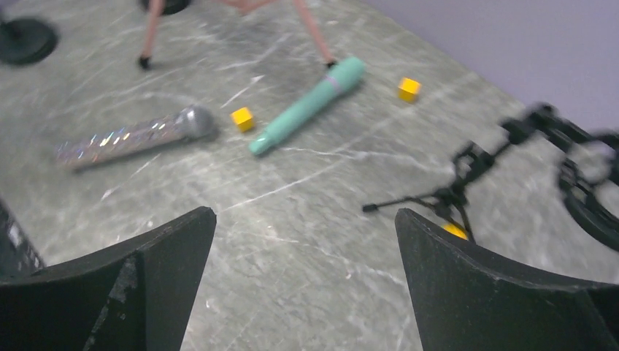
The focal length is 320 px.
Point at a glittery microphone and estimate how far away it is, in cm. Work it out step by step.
Pixel: (190, 124)
Endpoints: (56, 157), (212, 117)
Size in pixels = sqrt((212 - 56)^2 + (157 - 117)^2) = 161 px
True size ≈ 24.6 cm
Distance = focal length * true size / size in pixels = 320 * 24.6 / 161 = 48.9 cm
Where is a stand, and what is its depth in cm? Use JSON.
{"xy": [28, 38], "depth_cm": 58.2}
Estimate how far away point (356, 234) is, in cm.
45.1
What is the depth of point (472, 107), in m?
0.541
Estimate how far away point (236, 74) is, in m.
0.568
